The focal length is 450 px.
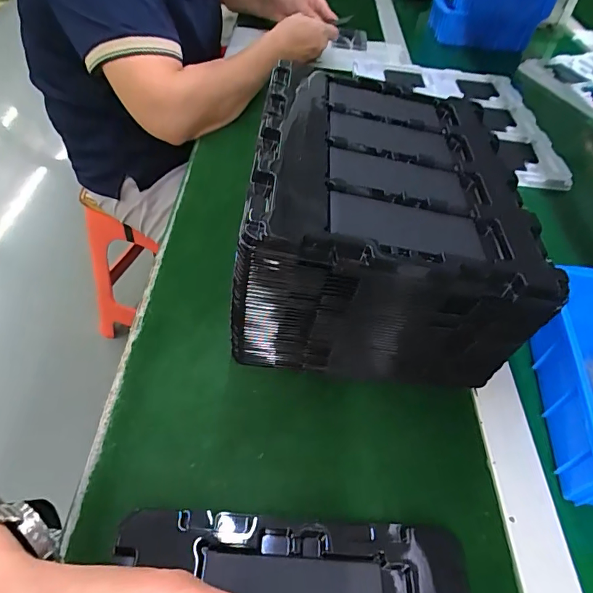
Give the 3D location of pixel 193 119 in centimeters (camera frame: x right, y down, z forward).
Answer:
(-13.9, -23.7, 59.8)

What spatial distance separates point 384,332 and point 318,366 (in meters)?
0.071

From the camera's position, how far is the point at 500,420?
36.9cm

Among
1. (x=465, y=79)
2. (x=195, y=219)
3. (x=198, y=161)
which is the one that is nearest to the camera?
(x=195, y=219)

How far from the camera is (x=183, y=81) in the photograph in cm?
56.1

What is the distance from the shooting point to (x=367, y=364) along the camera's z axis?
1.195ft

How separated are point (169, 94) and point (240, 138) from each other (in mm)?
103

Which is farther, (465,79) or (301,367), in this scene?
(465,79)

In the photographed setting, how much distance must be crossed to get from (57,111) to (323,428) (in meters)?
0.740

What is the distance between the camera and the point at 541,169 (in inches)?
23.94

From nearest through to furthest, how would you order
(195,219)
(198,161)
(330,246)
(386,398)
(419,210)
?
(330,246) < (419,210) < (386,398) < (195,219) < (198,161)

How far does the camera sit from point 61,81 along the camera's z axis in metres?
0.709

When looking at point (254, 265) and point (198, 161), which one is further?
point (198, 161)

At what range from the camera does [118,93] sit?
572mm

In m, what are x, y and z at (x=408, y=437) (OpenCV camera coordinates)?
(0.088, 0.111, 0.352)

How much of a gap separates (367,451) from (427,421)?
0.059m

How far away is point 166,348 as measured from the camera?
385 millimetres

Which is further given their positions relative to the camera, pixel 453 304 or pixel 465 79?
pixel 465 79

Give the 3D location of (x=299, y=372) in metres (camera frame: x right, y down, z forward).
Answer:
(0.003, 0.064, 0.380)

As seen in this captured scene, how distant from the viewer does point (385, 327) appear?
32.4cm

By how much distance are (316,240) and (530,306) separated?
15.0 centimetres

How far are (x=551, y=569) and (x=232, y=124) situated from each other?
0.596 metres

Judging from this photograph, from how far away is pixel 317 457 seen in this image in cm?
33.4
